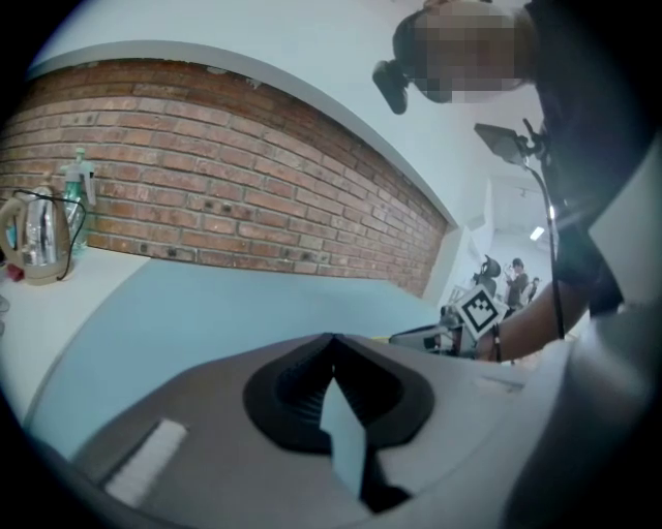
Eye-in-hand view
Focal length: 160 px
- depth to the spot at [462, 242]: 134.0 cm
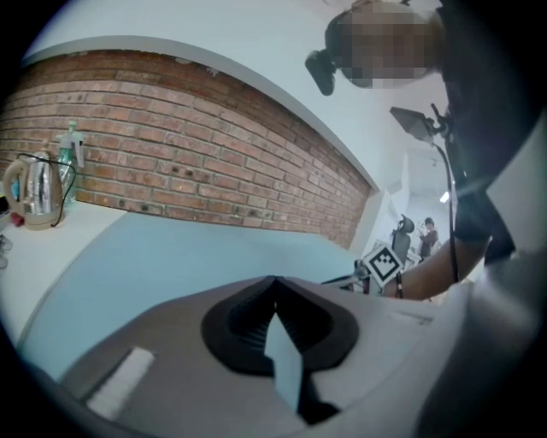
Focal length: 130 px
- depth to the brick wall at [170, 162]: 40.4 cm
